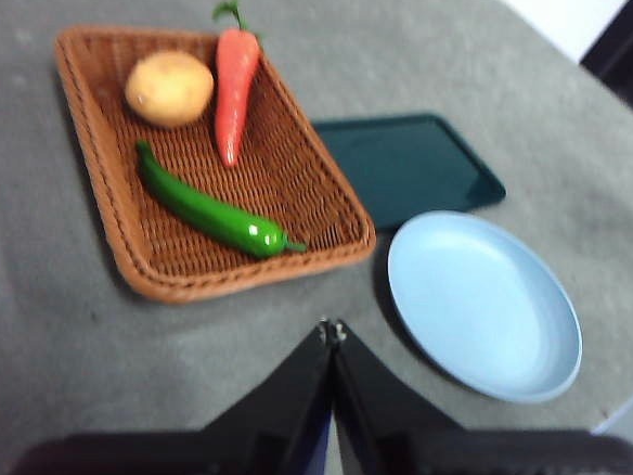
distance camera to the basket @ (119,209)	0.344 m
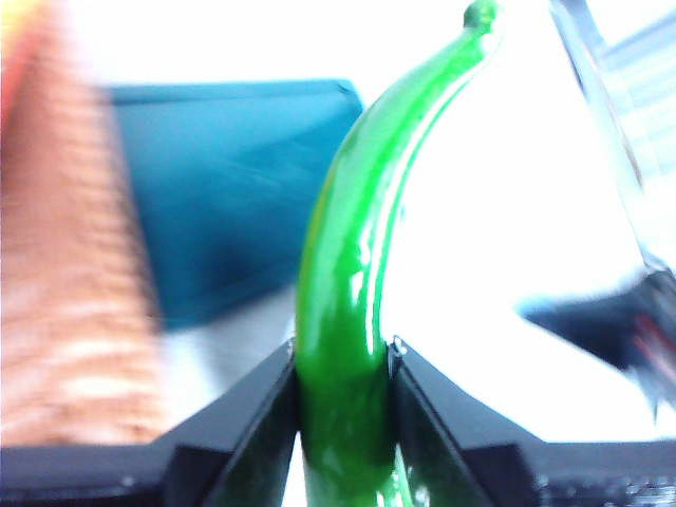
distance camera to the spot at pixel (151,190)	0.310 m
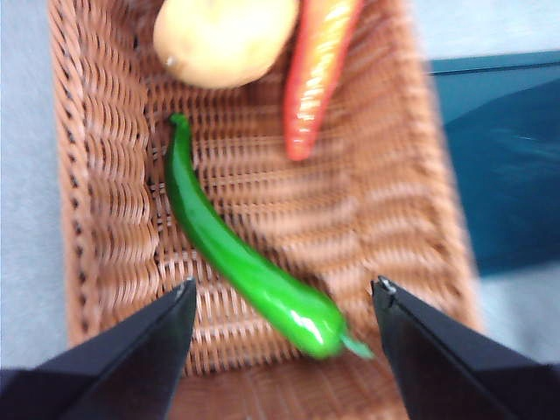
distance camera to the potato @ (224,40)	0.226 m
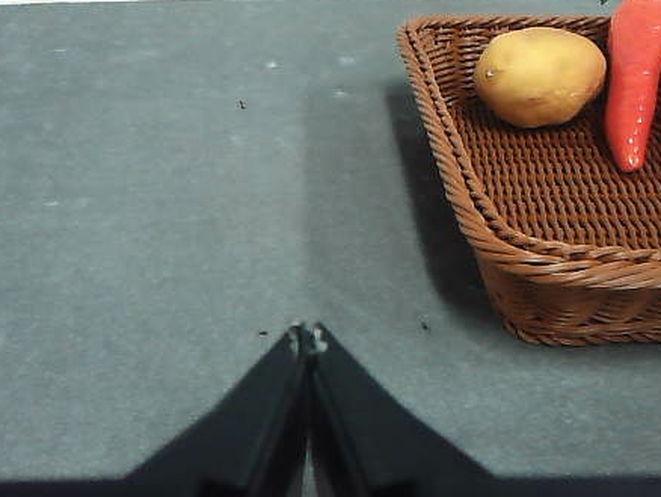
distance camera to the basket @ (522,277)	0.269 m
